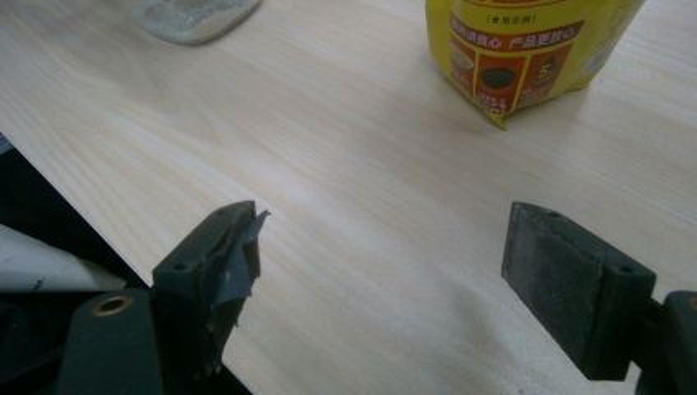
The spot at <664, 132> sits 0.151 meters from the camera.
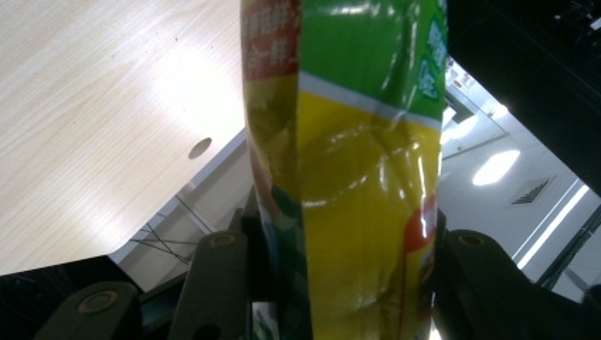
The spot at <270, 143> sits 0.065 meters from the camera.
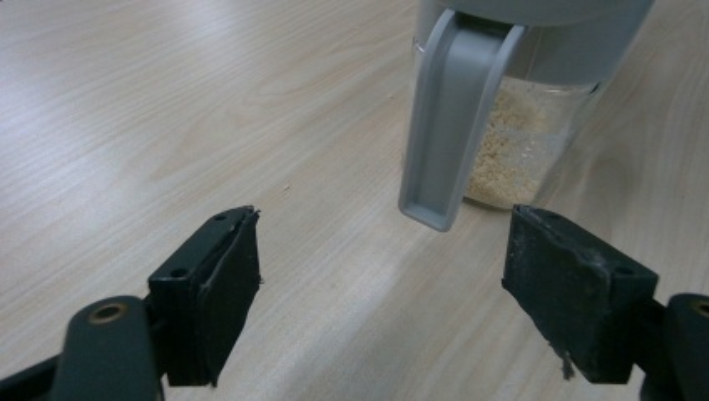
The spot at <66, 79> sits 0.258 meters from the camera.
